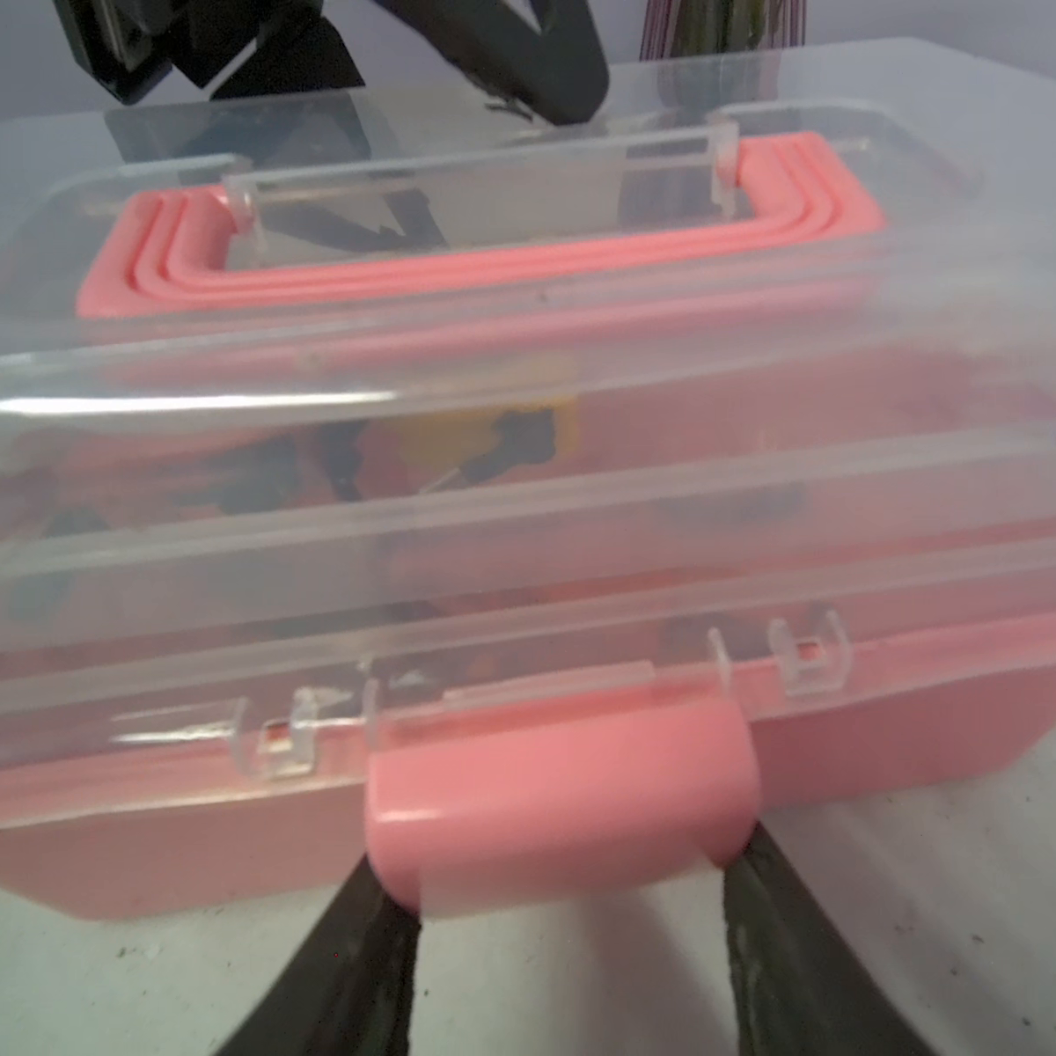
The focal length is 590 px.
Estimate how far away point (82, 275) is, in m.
0.092
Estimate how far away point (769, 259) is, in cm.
8.3
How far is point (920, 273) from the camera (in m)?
0.081
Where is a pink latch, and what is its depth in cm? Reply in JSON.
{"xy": [562, 803], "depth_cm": 7.4}
